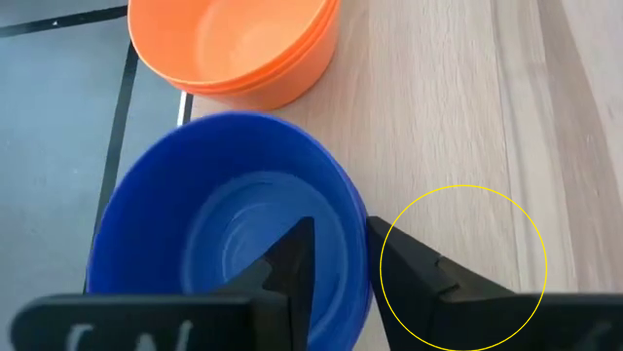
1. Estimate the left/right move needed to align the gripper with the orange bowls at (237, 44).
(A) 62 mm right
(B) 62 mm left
B
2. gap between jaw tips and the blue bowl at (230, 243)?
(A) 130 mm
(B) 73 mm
B
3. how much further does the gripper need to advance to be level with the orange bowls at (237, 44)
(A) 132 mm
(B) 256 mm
A
